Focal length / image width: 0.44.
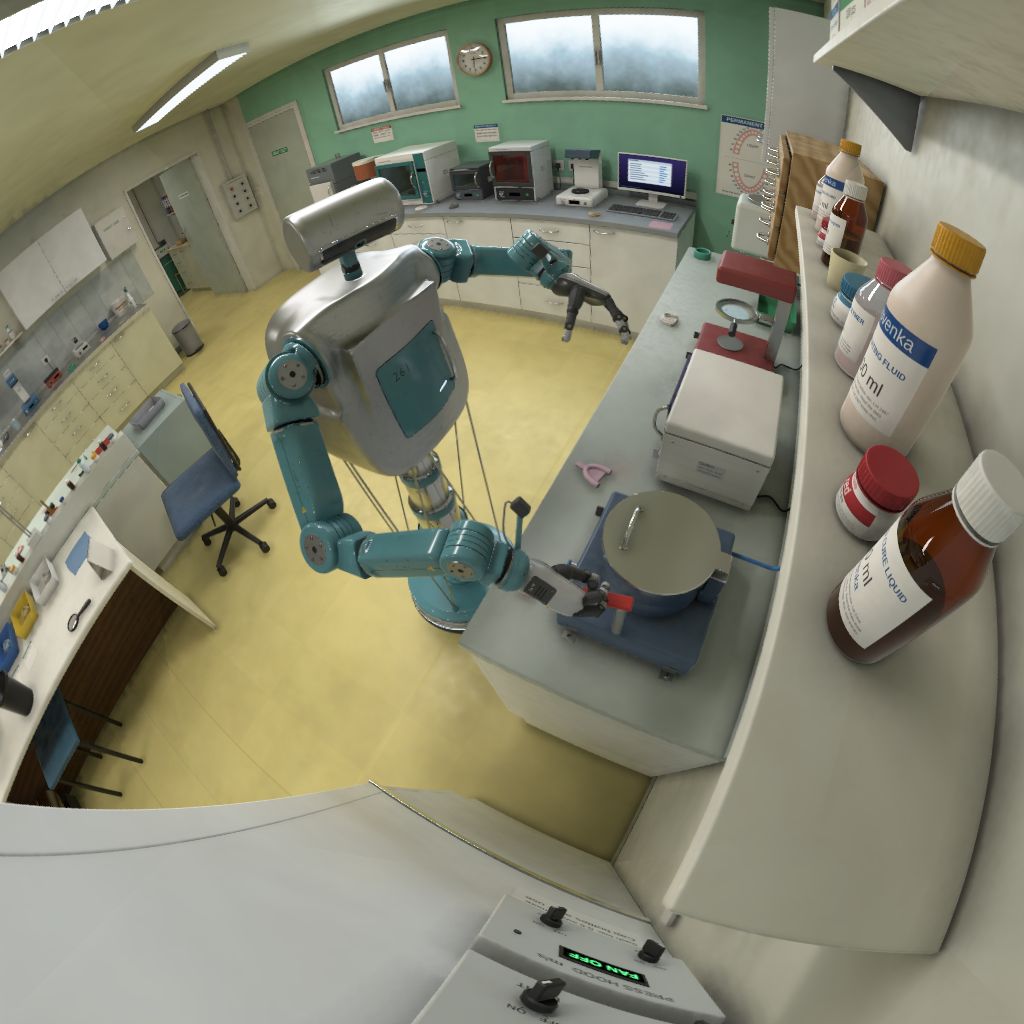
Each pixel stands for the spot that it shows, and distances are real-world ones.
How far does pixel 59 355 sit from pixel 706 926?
18.749 ft

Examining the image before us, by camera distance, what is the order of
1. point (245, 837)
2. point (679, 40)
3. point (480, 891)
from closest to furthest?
point (245, 837)
point (480, 891)
point (679, 40)

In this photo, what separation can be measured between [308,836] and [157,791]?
2184 mm

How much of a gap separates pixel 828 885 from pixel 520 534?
554 millimetres

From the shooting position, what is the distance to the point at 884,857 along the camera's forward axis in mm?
132

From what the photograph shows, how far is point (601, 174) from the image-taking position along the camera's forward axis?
242.9cm

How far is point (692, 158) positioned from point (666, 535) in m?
2.833

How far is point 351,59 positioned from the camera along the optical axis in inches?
89.63

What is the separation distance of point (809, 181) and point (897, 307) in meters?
0.833

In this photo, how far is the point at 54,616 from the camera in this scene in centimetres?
126.9

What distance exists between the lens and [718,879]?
15.2cm

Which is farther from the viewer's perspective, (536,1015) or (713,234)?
(713,234)

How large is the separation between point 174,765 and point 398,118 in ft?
15.490

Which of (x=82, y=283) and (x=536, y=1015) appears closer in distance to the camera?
(x=536, y=1015)

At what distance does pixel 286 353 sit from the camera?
68.8cm

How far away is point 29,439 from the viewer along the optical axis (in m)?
2.328

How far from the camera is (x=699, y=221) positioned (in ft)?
8.154

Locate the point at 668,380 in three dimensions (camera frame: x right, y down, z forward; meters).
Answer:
(0.499, -0.420, 1.346)

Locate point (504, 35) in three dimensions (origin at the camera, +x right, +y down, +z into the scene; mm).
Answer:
(-51, -3263, 1864)

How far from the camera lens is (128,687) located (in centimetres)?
179.8

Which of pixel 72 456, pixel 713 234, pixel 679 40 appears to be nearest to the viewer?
pixel 679 40

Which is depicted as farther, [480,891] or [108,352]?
[108,352]

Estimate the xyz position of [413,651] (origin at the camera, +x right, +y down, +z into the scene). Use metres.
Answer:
(-0.420, 0.595, 1.841)
